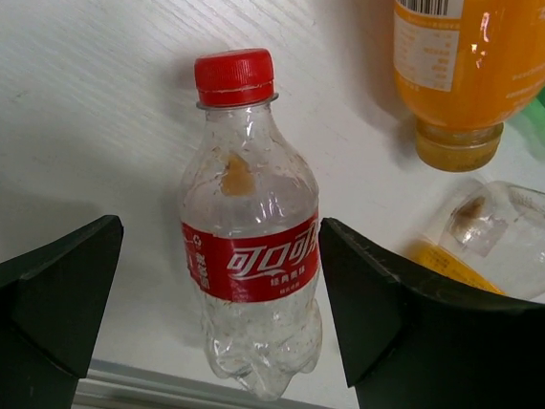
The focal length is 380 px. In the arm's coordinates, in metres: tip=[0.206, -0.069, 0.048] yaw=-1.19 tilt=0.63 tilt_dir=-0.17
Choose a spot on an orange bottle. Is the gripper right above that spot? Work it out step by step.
Orange bottle: at (454, 46)
Going straight down, the gripper lands at: (218, 225)
Gap right in the picture ≈ 0.091 m
Gap up in the picture ≈ 0.067 m
Picture right, in the arm's axes = (cos(yaw), sin(yaw)) = (cos(-1.19), sin(-1.19)) = (0.372, -0.928)
Picture up, in the arm's axes = (-sin(yaw), cos(yaw)) = (0.928, 0.372)
Move = gap right * picture right + gap up * picture up = 0.091 * (0.372, -0.928) + 0.067 * (0.928, 0.372) = (0.096, -0.060) m
Goal = tip + move = (0.206, -0.069) + (0.096, -0.060) = (0.302, -0.129) m
Length of the move = sqrt(0.096^2 + (-0.060)^2) = 0.113 m
Lined up (within 0.02 m)? 0.113 >= 0.02, so no
